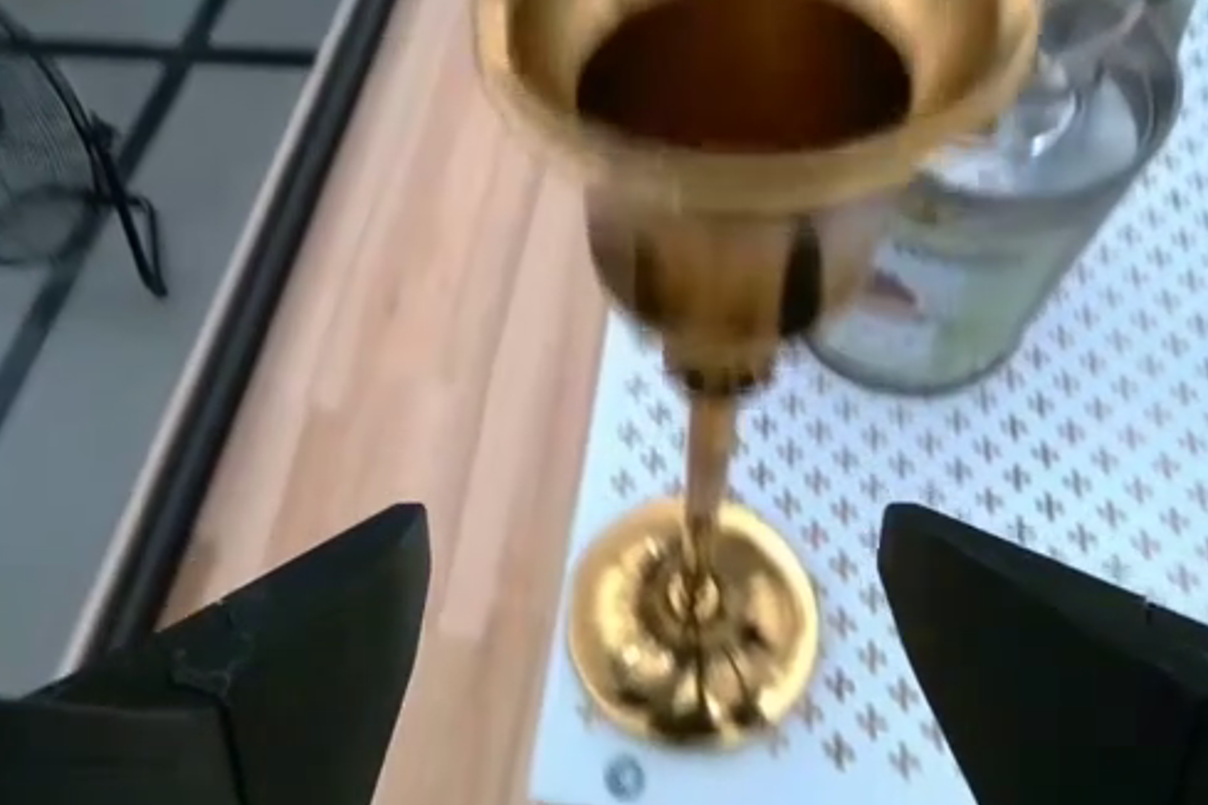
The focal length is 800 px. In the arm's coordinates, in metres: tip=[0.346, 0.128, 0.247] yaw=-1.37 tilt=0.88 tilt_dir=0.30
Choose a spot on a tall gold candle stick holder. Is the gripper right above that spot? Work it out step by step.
Tall gold candle stick holder: at (695, 621)
Where the gripper would land: (688, 695)
Offset right in the image: about 0.003 m
Offset up in the image: about 0.016 m
Image right, in the arm's axes = (cos(yaw), sin(yaw)) = (cos(-1.37), sin(-1.37)) = (0.199, -0.980)
Image up, in the arm's axes = (-sin(yaw), cos(yaw)) = (0.980, 0.199)
Move = offset right * image right + offset up * image up = 0.003 * (0.199, -0.980) + 0.016 * (0.980, 0.199) = (0.016, 0.000) m
New position = tip + move = (0.346, 0.128) + (0.016, 0.000) = (0.362, 0.128) m
Length of the move = sqrt(0.016^2 + 0.000^2) = 0.016 m
Lined up (within 0.02 m)? 0.016 < 0.02, so yes
